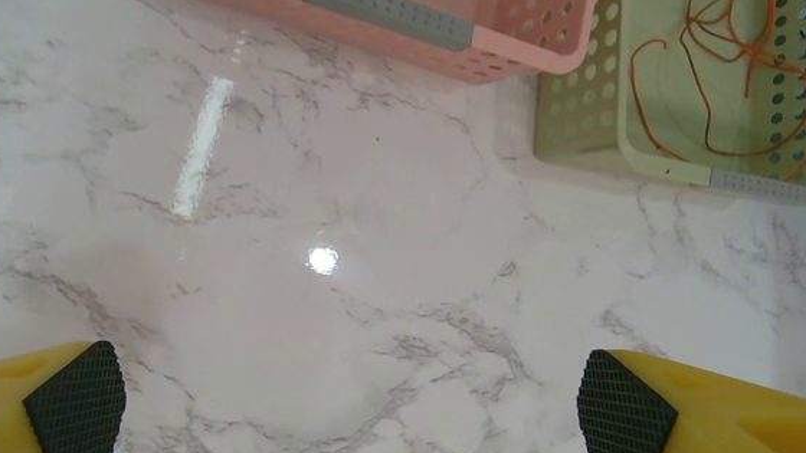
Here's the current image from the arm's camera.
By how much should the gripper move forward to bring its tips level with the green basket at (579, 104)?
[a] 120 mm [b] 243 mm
[b]

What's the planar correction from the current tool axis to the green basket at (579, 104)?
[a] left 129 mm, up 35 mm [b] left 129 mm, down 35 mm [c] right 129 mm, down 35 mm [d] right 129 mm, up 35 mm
[c]

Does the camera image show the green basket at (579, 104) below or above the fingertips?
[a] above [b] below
[a]

